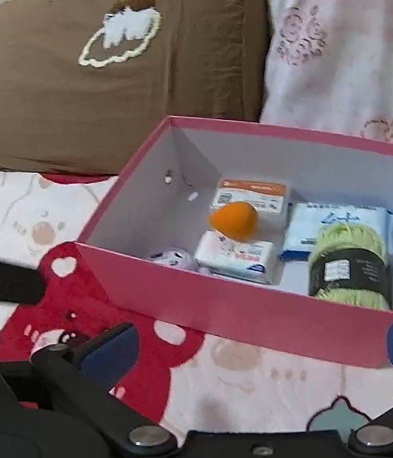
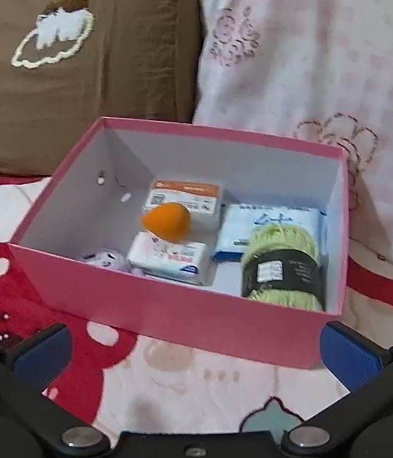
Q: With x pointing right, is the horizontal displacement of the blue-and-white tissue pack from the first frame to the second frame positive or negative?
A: negative
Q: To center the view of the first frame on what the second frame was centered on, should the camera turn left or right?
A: right
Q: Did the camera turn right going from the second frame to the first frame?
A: no
